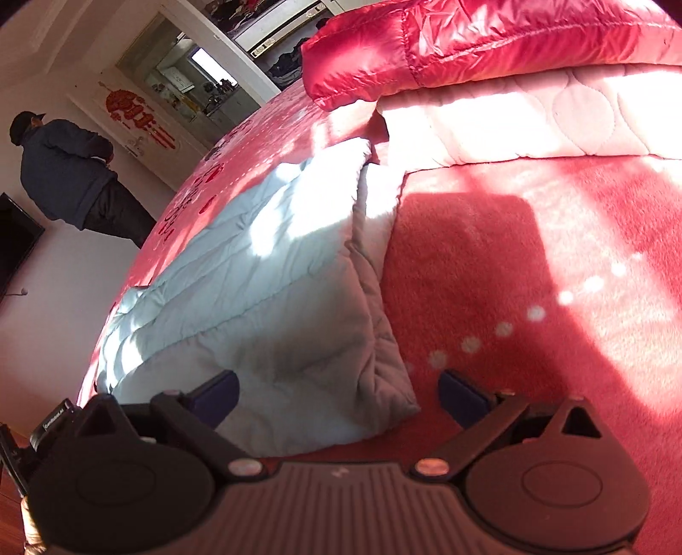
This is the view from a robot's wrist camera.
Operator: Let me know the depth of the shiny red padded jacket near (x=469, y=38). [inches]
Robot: 4.5
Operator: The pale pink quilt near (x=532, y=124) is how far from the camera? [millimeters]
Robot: 150
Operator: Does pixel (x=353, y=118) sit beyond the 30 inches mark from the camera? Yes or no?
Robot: No
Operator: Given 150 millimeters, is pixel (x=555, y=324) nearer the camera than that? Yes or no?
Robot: Yes
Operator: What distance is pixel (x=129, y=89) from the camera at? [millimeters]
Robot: 1904
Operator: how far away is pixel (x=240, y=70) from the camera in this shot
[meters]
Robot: 1.891
